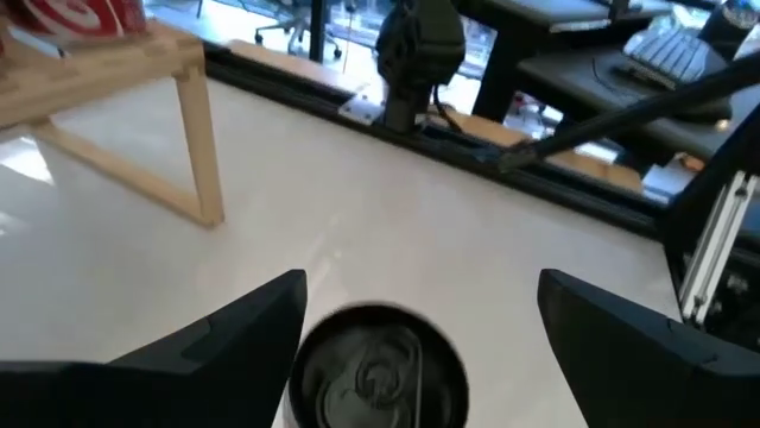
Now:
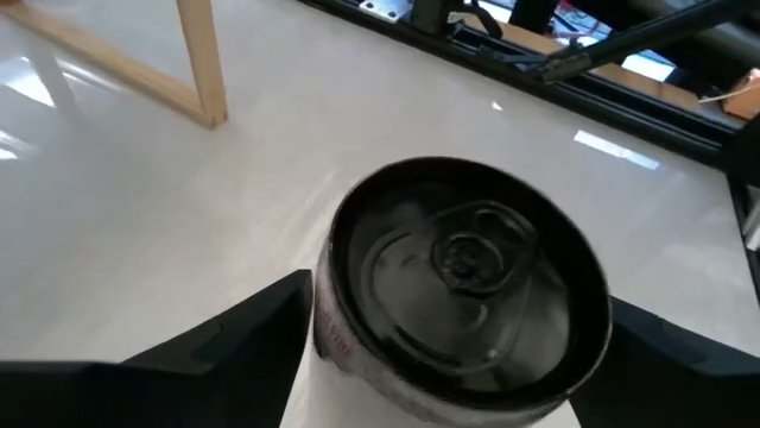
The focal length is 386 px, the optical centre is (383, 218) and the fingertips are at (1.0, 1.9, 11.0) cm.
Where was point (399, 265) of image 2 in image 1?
[339, 397]
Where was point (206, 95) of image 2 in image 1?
[205, 200]
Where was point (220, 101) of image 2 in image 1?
[217, 205]
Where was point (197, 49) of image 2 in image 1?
[199, 160]
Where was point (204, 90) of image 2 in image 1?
[204, 196]
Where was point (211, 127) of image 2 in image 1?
[209, 228]
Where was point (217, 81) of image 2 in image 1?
[216, 188]
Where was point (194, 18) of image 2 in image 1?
[197, 132]
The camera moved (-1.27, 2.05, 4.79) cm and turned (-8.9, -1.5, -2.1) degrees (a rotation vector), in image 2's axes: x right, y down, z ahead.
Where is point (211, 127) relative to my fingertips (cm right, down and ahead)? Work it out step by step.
In image 1: (209, 228)
Lens distortion: small
Without the rotation = (209, 228) rotated by (8.9, 1.5, 2.1) degrees = (220, 162)
Disparity in y = 162 - 127 = 35 px
Pixels from centre = 162 - 218 = -56 px
Depth = (focal length * move down - pixels from centre * move ahead) / disparity = (386 * 2.05 - (-56) * 4.79) / 35 = (791.3 - (-268.24)) / 35 = 1059.54 / 35 = 30.3 cm
Right of the camera = (x - centre x) * depth / focal length = (211 - 383) * 30.3 / 386 = -13.5 cm
Down from the camera = (y - centre y) * depth / focal length = (127 - 218) * 30.3 / 386 = -7.1 cm
From the fingertips = (right, down, depth) - fingertips = (-13.5, -7.1, 30.3) - (1.0, 1.9, 11.0) = (-14.5, -9.0, 19.3) cm
Between the fingers? no
